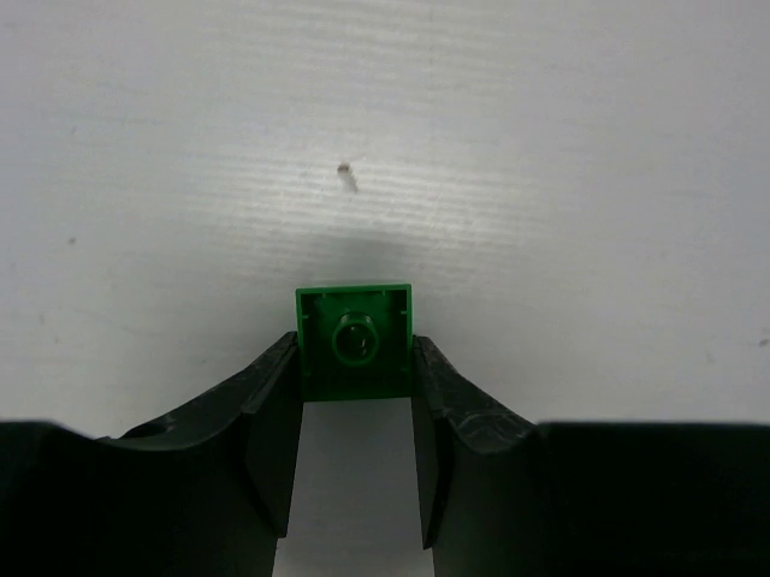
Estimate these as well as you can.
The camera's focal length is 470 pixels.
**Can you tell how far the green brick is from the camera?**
Around 132 millimeters

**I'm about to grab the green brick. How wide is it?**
Around 31 millimeters

